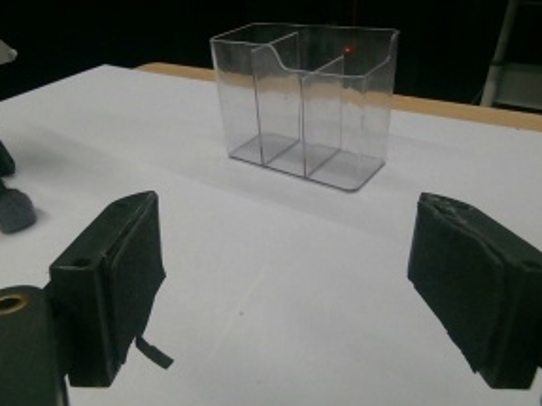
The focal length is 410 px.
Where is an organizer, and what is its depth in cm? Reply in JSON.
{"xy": [303, 74], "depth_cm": 27.4}
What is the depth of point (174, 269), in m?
0.253
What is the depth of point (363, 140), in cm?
27.9
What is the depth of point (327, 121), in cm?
28.1
